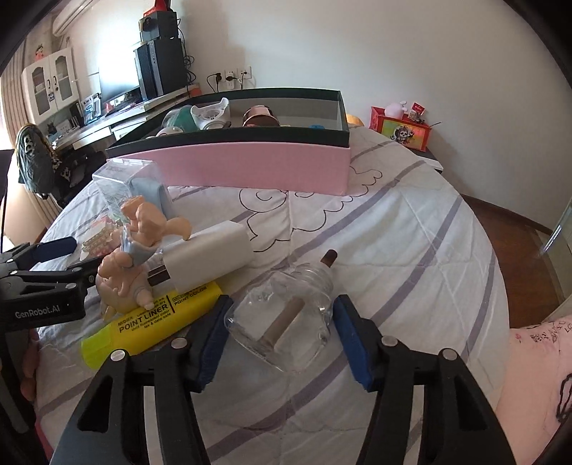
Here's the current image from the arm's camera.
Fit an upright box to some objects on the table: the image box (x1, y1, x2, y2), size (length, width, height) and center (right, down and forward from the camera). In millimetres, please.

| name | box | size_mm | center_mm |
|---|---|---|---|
| clear plastic container | [225, 262, 333, 372] | [59, 45, 16] | [4, 41, 106] |

